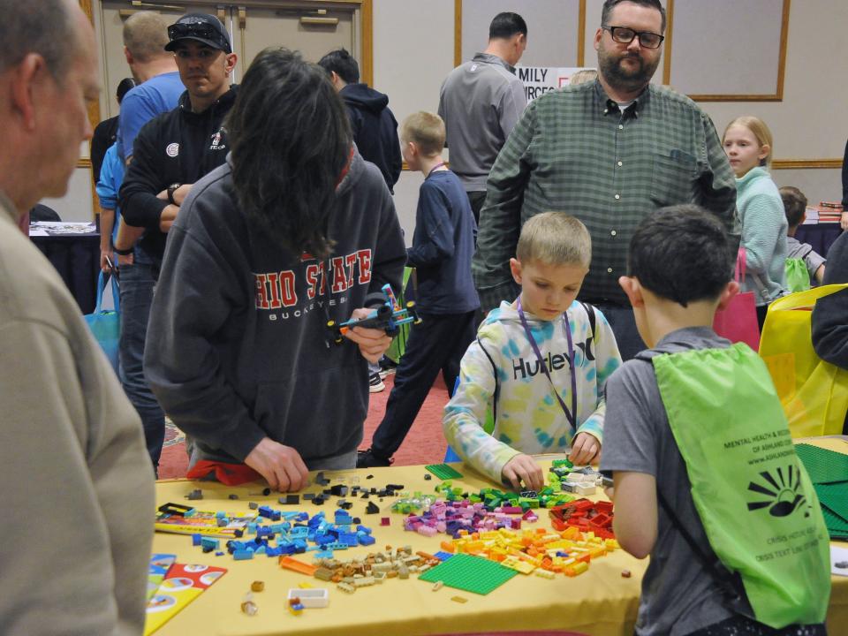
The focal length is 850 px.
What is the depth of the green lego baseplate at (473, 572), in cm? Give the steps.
Endpoints: (419, 577), (516, 572)
Real size ≈ 18.2 cm
Size in pixels = √((516 − 419)² + (577 − 572)²) = 97 px
Depth = focal length × real size / size in pixels = 850 × 18.2 / 97 = 159.5 cm
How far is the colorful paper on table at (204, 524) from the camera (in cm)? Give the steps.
Endpoints: (155, 523), (247, 526)
Real size ≈ 19.4 cm
Size in pixels = √((247 − 155)² + (526 − 523)²) = 92 px
Depth = focal length × real size / size in pixels = 850 × 19.4 / 92 = 179.2 cm
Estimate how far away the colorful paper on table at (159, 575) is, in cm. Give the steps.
Endpoints: (175, 555), (147, 600)
Real size ≈ 9.9 cm
Size in pixels = √((175 − 147)² + (600 − 555)²) = 53 px
Depth = focal length × real size / size in pixels = 850 × 9.9 / 53 = 158.8 cm
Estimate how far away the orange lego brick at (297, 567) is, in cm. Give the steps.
Endpoints: (279, 560), (316, 570)
Real size ≈ 7.3 cm
Size in pixels = √((316 − 279)² + (570 − 560)²) = 38 px
Depth = focal length × real size / size in pixels = 850 × 7.3 / 38 = 163.3 cm
